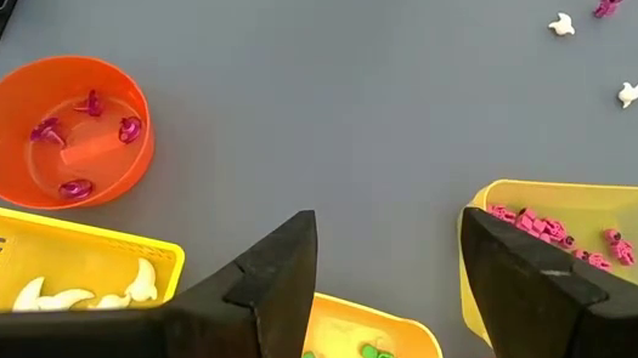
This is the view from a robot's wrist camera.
Measure how far the yellow tray located at [348, 325] is from the gripper's fingertips. Report lengths in centimeters. Leave out the unit. Answer: 23.2
The gripper tips — how far from the orange bowl located at [24, 168] (centimeters)? Leave out the unit. Answer: 32.9
